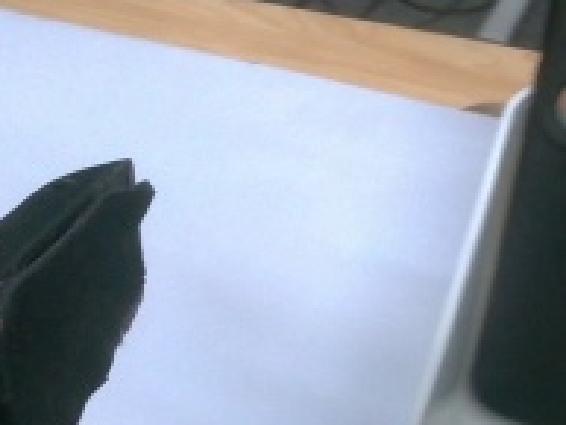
Q: need distance the point at column 561, row 86 to the point at column 429, row 10
[inches]
A: Best guess: 57.4 inches.
Q: How far off is the point at column 397, row 385 from whoever took this picture in inches?
A: Close to 9.7 inches.
Q: The point at column 429, row 10 or the point at column 561, row 86: which one is nearer the camera?
A: The nearer one is the point at column 561, row 86.
Q: How far is the point at column 453, row 153 from me, looking through this camera in inches?
A: I'd say 12.8 inches.
Q: closer one? the point at column 473, row 423 / the point at column 233, row 54
A: The point at column 473, row 423, I think.
Q: how far between the point at column 288, row 414 and the point at column 233, row 54
[inches]
A: I get 10.7 inches.
Q: How far does the point at column 288, row 414 lie from the point of view of this shot in inches?
A: Roughly 9.7 inches from the viewpoint.
